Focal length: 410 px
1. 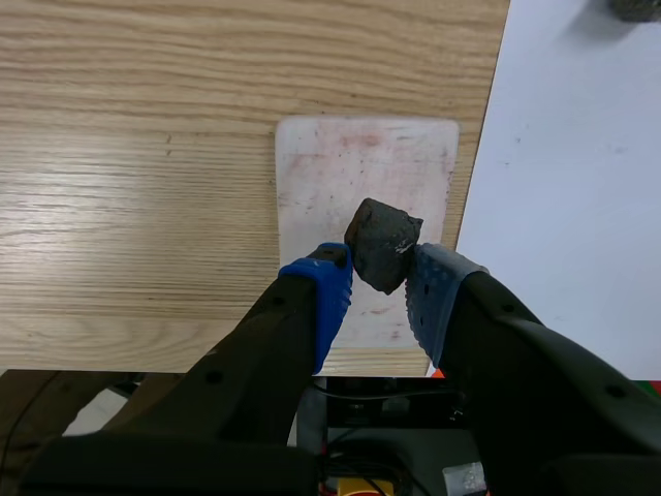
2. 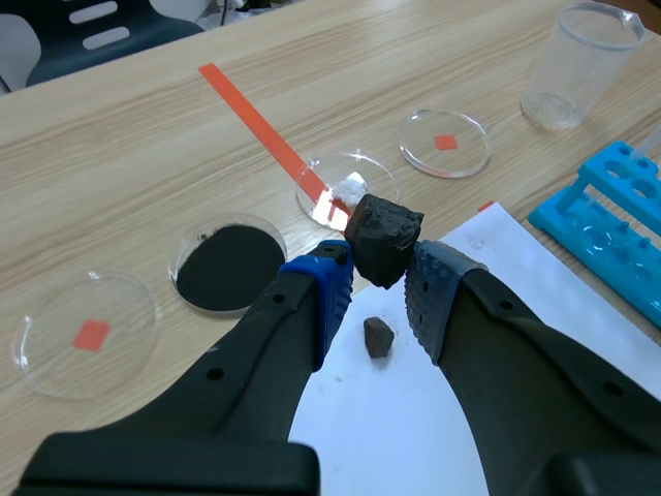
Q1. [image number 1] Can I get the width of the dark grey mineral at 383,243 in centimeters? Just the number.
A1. 2.5

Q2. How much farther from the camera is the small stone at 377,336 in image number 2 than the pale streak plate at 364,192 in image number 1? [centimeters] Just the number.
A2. 12.4

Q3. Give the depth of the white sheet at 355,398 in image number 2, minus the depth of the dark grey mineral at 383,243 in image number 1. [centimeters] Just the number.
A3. 12.9

